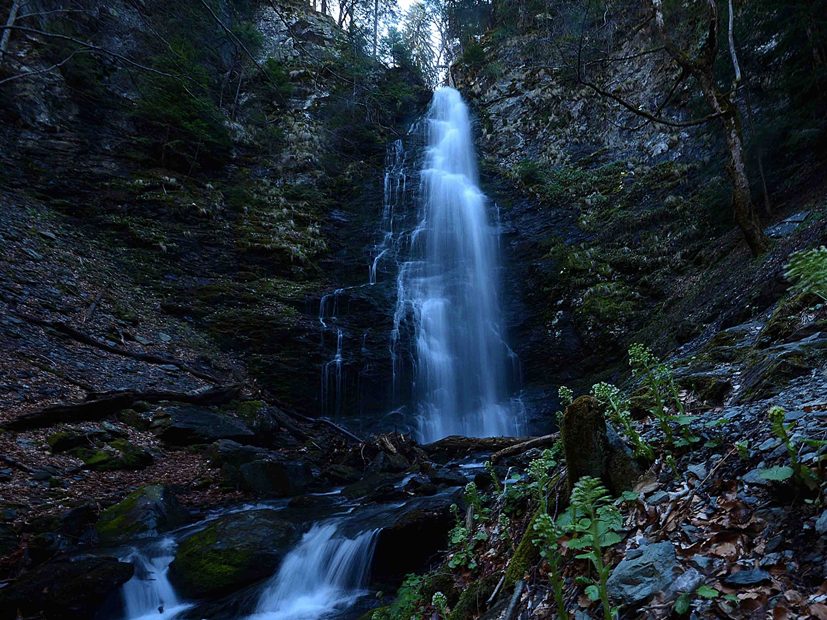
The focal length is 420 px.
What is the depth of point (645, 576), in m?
1.75
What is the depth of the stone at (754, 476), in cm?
187.2
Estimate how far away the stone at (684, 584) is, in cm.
159.4
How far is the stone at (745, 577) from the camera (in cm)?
148.3
